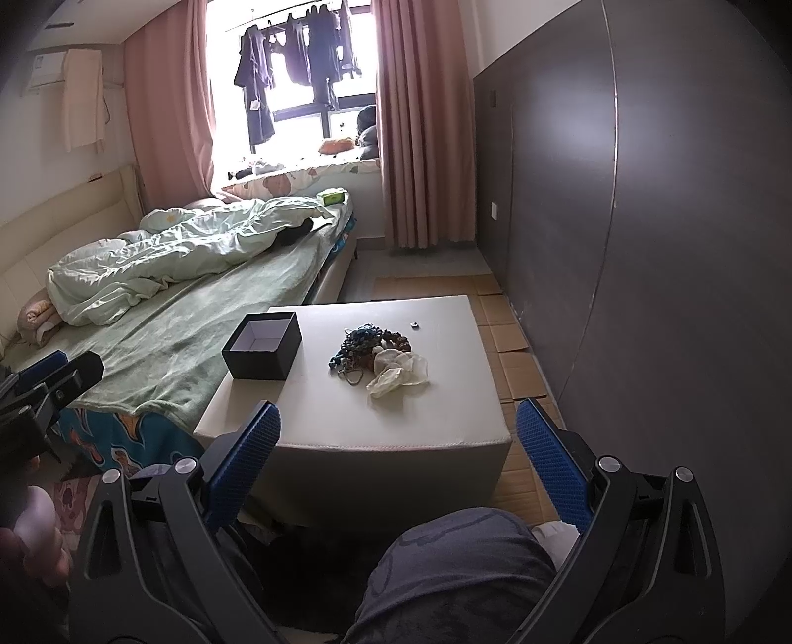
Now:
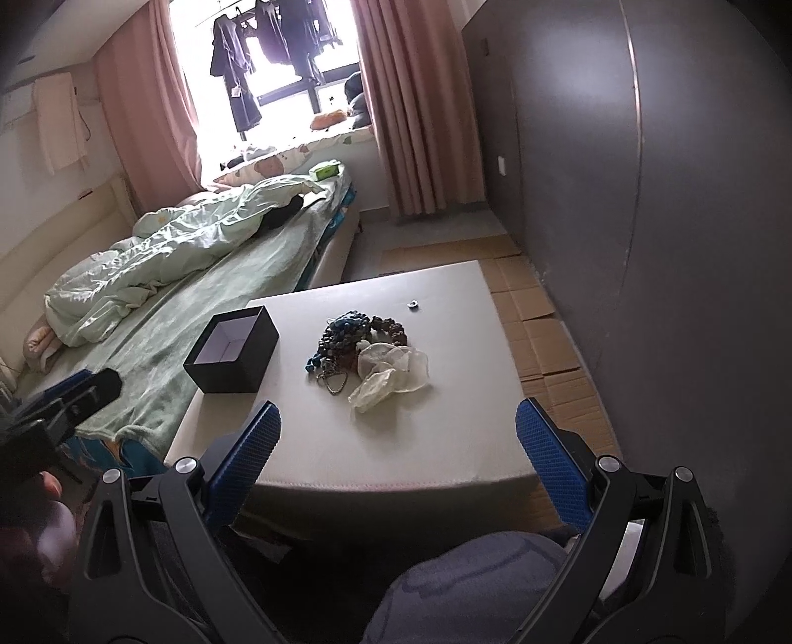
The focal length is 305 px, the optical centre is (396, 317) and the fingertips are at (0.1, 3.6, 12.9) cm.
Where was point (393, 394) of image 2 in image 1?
[400, 386]
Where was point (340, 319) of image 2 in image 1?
[361, 328]
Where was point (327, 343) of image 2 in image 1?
[349, 346]
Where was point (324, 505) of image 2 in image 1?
[344, 465]
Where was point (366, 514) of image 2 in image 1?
[374, 479]
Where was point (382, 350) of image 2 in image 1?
[393, 354]
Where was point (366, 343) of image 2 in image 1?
[380, 348]
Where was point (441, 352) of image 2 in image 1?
[437, 360]
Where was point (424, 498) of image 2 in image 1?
[423, 458]
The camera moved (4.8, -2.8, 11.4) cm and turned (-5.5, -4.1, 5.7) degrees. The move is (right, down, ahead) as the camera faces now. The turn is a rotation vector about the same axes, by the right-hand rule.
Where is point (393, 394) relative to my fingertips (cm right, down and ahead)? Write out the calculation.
Match in image 1: (400, 386)
Lens distortion: small
With the camera's turn undone = (400, 386) rotated by (5.5, 4.1, -5.7) degrees = (427, 354)
Shift in y = 354 - 394 = -40 px
Pixels from centre = 354 - 317 = 37 px
Depth = (focal length * move down - pixels from centre * move ahead) / shift = (305 * (-2.8) - 37 * 11.4) / (-40) = (-854 - 421.8) / (-40) = -1275.8 / (-40) = 31.9 cm
Right of the camera = (x - centre x) * depth / focal length = (393 - 396) * 31.9 / 305 = -0.3 cm
Down from the camera = (y - centre y) * depth / focal length = (394 - 317) * 31.9 / 305 = 8.1 cm
Offset = (right, down, depth) - fingertips = (-0.3, 8.1, 31.9) - (0.1, 3.6, 12.9) = (-0.4, 4.5, 19.0) cm
Between the fingers? no
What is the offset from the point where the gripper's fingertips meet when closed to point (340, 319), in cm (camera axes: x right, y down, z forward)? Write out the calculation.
Match in image 1: (361, 328)
Lens distortion: small
With the camera's turn undone = (361, 328) rotated by (5.5, 4.1, -5.7) degrees = (383, 301)
Shift in x = 383 - 340 = 43 px
Pixels from centre = 383 - 396 = -13 px
Depth = (focal length * move right - pixels from centre * move ahead) / shift = (305 * 4.8 - (-13) * 11.4) / 43 = (1464 - (-148.2)) / 43 = 1612.2 / 43 = 37.5 cm
Right of the camera = (x - centre x) * depth / focal length = (340 - 396) * 37.5 / 305 = -6.9 cm
Down from the camera = (y - centre y) * depth / focal length = (319 - 317) * 37.5 / 305 = 0.2 cm
Offset = (right, down, depth) - fingertips = (-6.9, 0.2, 37.5) - (0.1, 3.6, 12.9) = (-7.0, -3.4, 24.6) cm
Between the fingers? no
